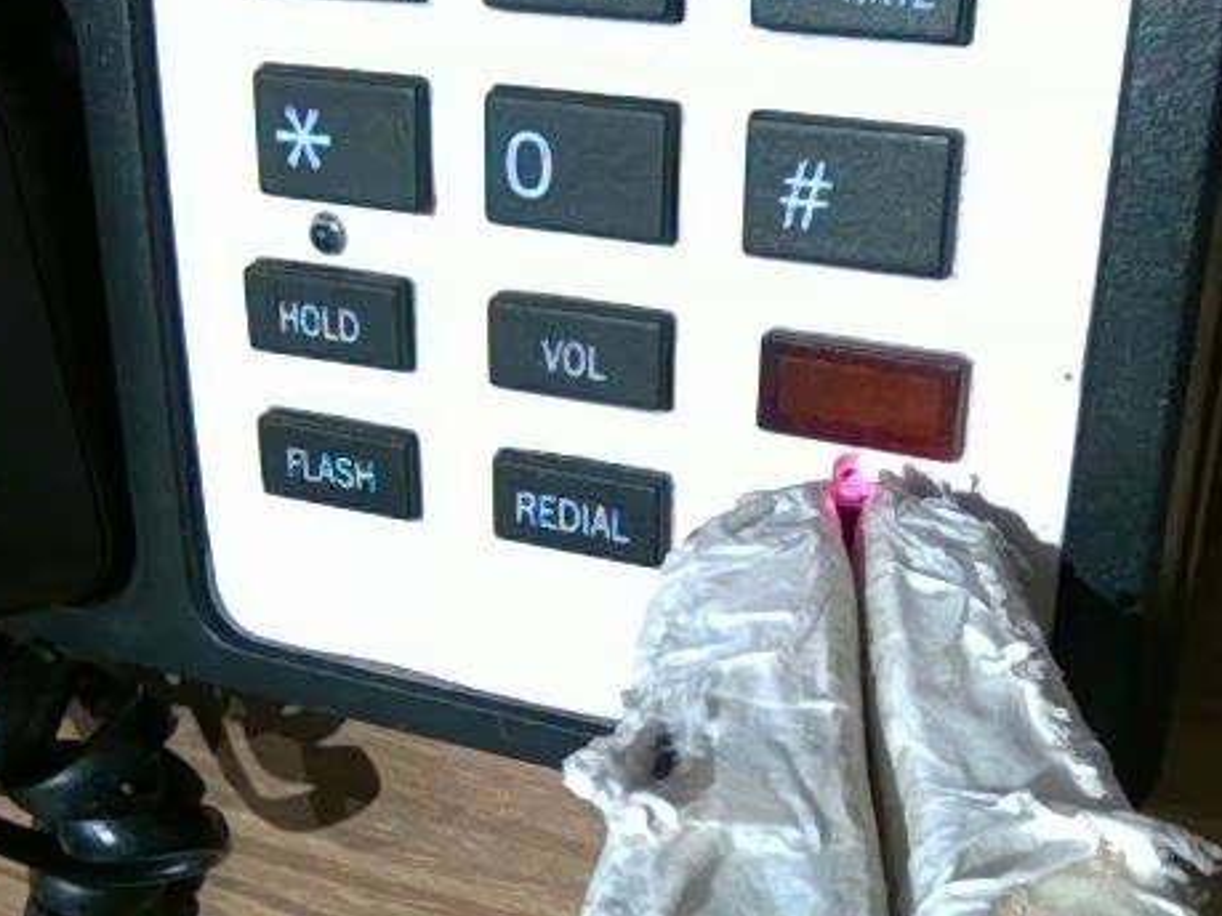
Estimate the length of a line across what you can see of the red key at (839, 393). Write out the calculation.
Physical size: about 1.5 cm
Edge pixels: (760, 382), (968, 411)
Size in the image = sqrt((968 - 760)^2 + (411 - 382)^2) = 210 px
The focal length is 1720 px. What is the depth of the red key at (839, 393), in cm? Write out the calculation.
Depth = focal length * physical size / size in the image = 1720 * 1.5 / 210 = 12.3 cm
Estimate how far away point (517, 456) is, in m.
0.137
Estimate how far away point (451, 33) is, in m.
0.126
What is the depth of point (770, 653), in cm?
11.3
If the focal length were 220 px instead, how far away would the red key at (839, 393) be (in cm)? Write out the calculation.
Depth = focal length * physical size / size in the image = 220 * 1.5 / 210 = 1.6 cm
